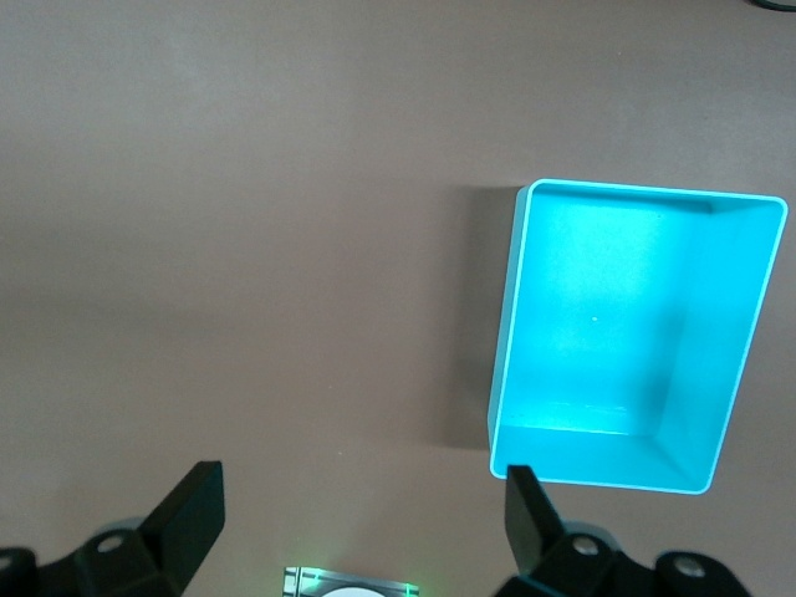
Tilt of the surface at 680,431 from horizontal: 88°
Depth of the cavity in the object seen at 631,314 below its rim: 10.5 cm
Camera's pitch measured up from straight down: 15°
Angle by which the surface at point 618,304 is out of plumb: 89°
